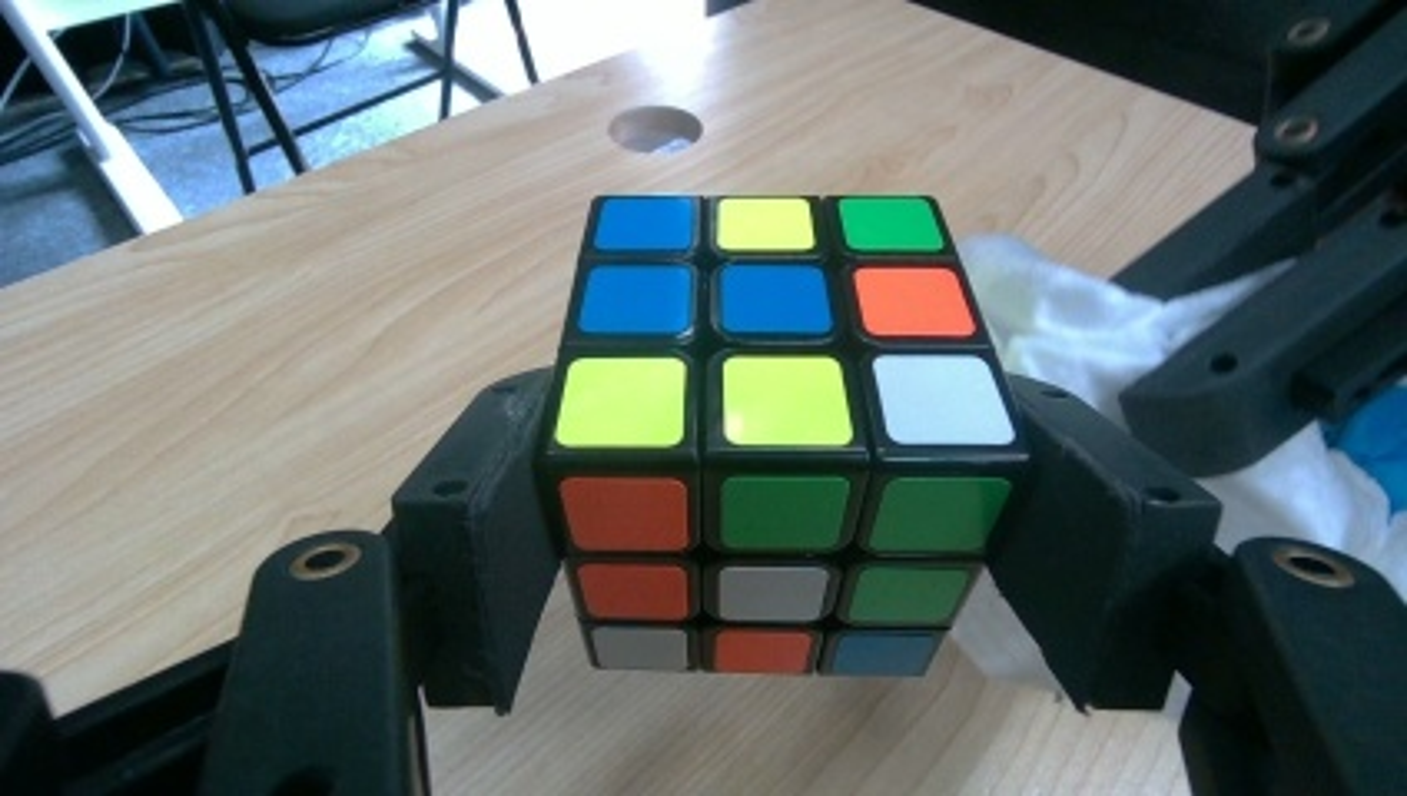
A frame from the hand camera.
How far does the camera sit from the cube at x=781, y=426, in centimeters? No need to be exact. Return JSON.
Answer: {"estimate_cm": 8}
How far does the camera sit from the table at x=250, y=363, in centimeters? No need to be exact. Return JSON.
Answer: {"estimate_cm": 27}
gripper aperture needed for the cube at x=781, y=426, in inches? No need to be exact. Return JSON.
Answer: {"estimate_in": 2}
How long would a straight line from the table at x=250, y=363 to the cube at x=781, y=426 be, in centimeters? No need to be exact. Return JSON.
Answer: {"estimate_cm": 26}
